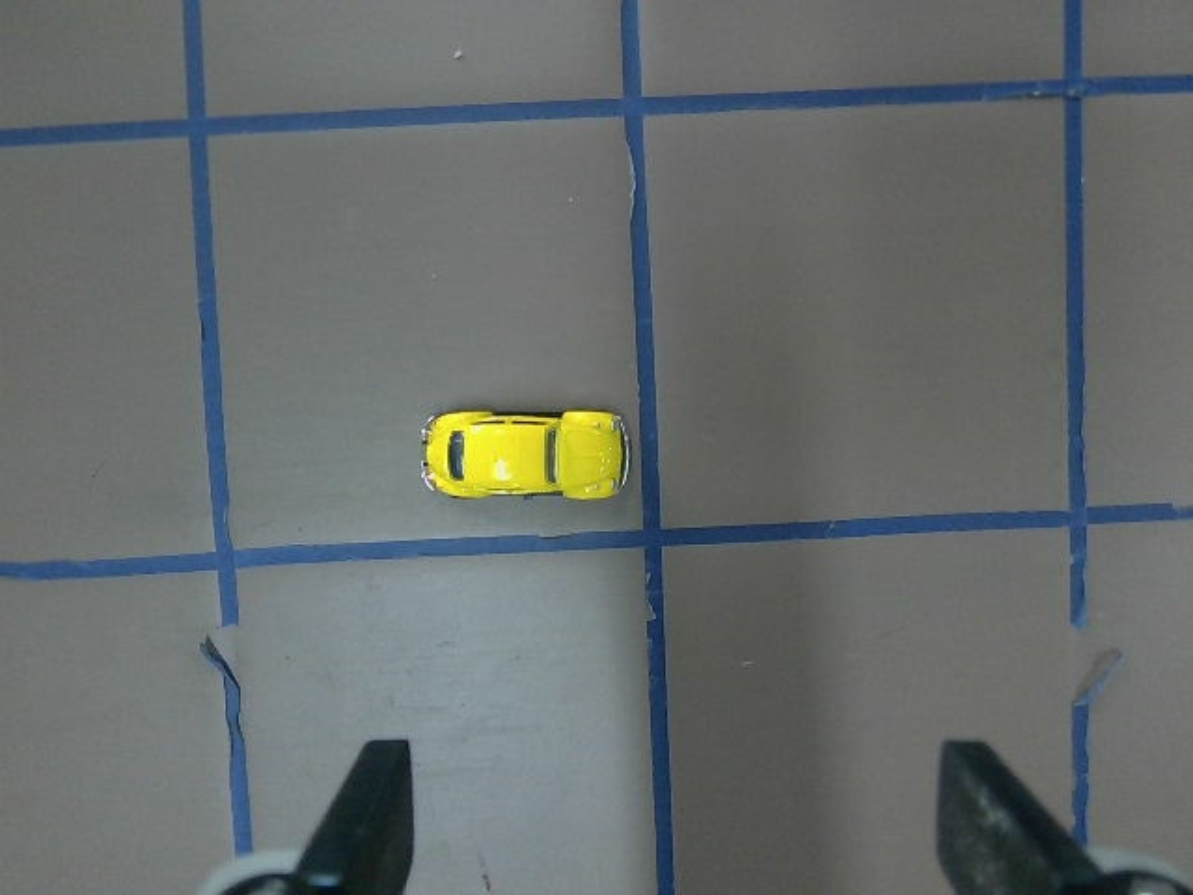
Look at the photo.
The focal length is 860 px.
> Is the yellow beetle car's width bigger than 1 in? Return a boolean.
True
> Depth of the yellow beetle car from the viewer? Roughly is fine.
About 18 in.
> How long is the yellow beetle car, as best you can tell? Roughly is fine.
About 4 in.
